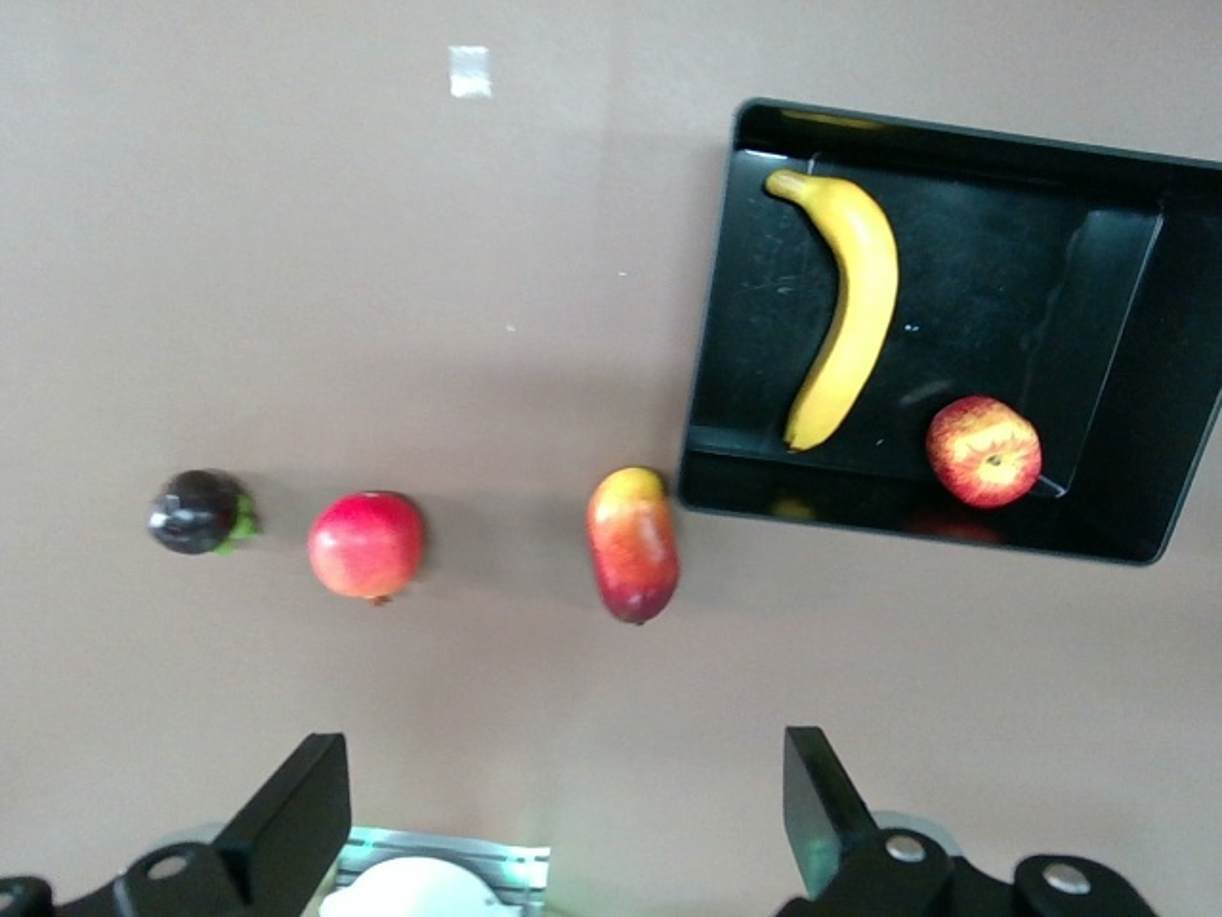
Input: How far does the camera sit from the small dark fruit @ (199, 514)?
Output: 536 mm
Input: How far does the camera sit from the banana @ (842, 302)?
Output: 499 mm
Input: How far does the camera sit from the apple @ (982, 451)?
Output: 489 mm
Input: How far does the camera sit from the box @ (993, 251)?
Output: 512 mm
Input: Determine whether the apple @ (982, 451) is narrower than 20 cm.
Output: yes
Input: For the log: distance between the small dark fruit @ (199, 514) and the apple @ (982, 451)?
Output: 550 mm
